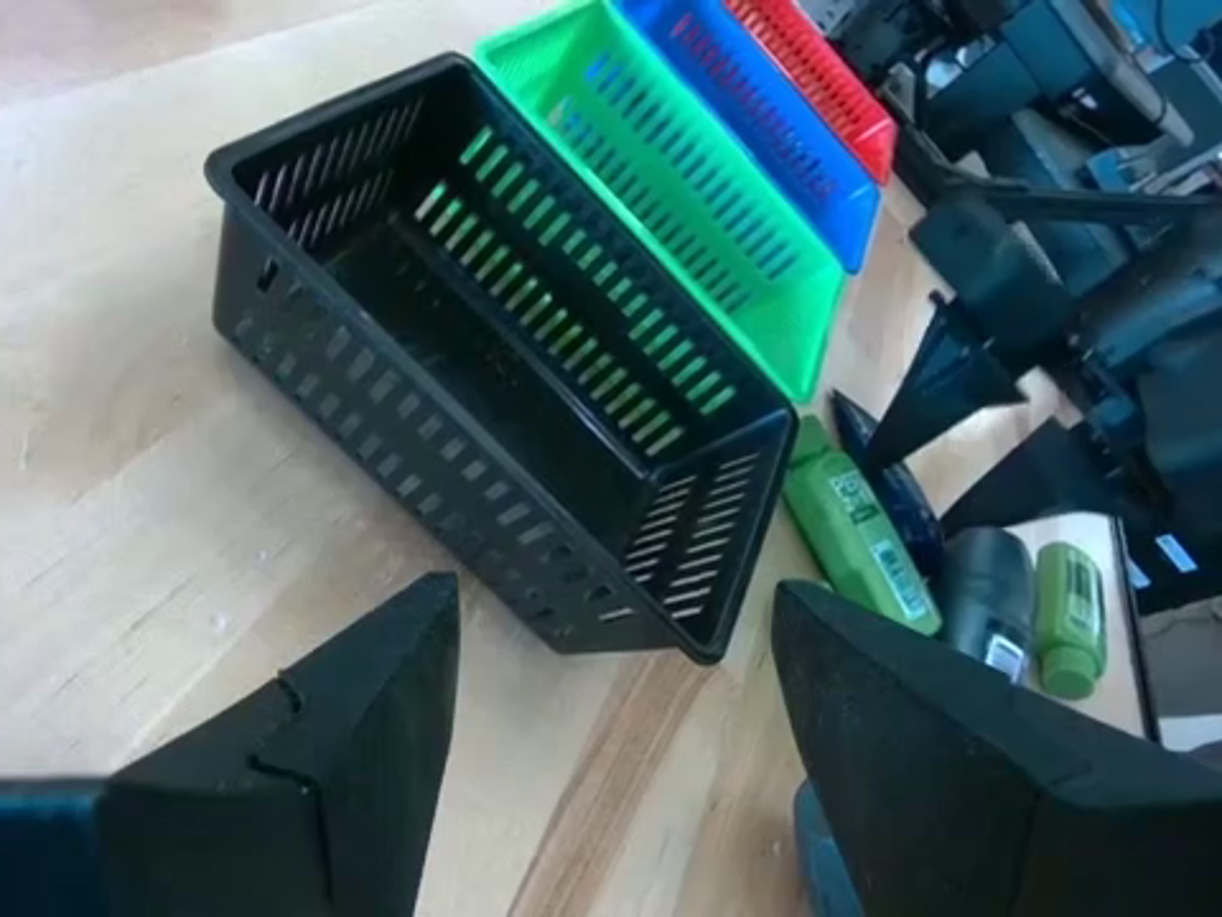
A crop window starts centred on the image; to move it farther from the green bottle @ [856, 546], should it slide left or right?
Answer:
left
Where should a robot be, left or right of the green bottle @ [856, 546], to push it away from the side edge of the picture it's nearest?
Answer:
right
